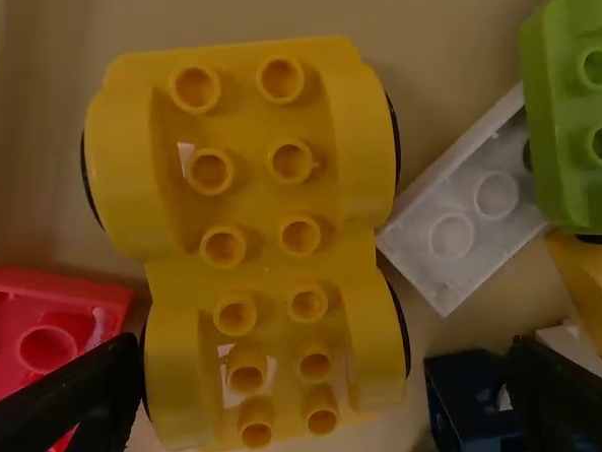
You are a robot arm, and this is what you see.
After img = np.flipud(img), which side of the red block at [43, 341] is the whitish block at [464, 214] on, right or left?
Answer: right
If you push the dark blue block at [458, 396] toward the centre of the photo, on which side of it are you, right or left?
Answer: right
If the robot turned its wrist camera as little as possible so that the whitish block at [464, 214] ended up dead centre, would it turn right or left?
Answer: right
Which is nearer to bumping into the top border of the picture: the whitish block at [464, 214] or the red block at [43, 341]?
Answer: the whitish block
